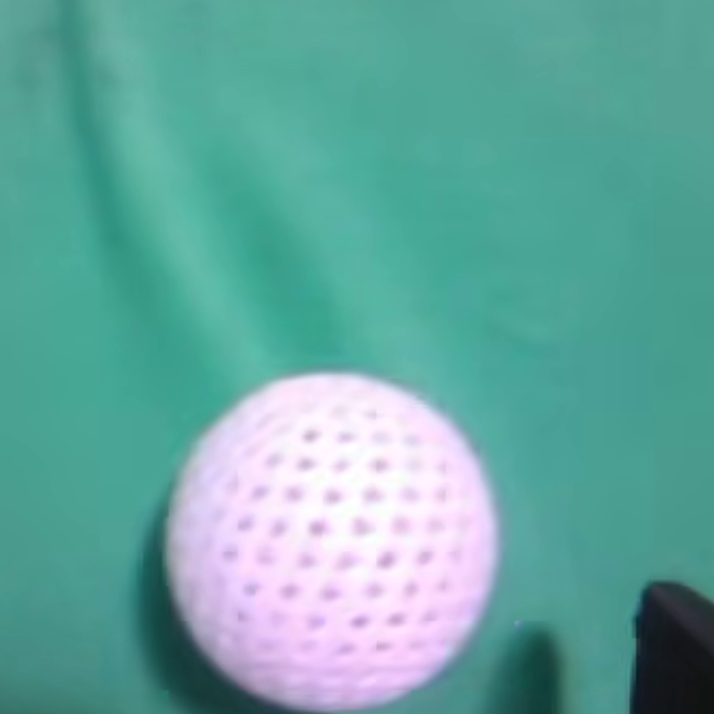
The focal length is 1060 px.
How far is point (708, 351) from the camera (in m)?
0.148
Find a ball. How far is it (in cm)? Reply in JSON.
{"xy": [332, 544], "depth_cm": 11.6}
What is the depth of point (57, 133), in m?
0.143
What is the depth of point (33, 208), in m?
0.145
